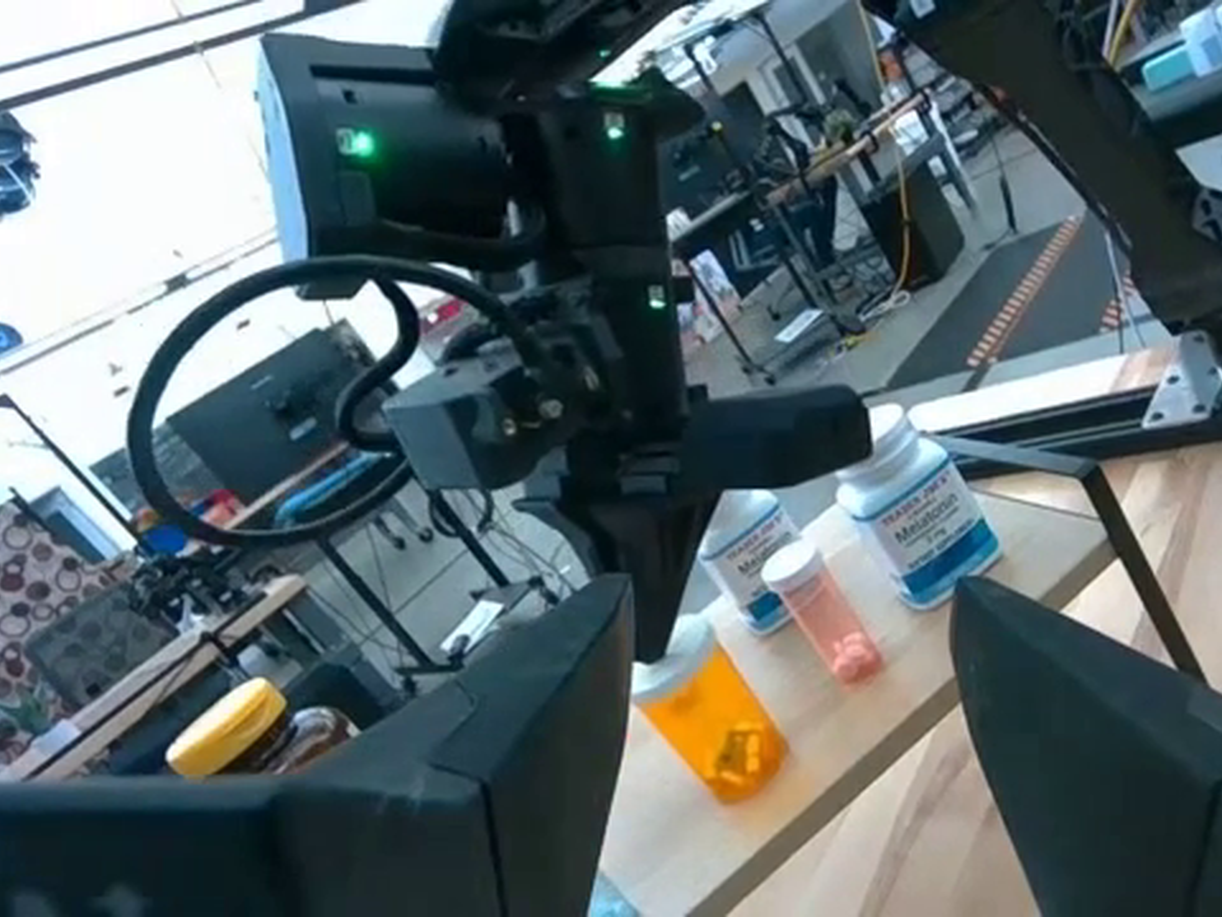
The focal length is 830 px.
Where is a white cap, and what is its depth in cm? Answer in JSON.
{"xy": [795, 564], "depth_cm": 34.2}
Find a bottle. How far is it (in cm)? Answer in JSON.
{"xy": [907, 500], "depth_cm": 35.9}
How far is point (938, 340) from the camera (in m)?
3.48
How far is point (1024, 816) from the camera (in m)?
0.09
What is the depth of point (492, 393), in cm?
25.3
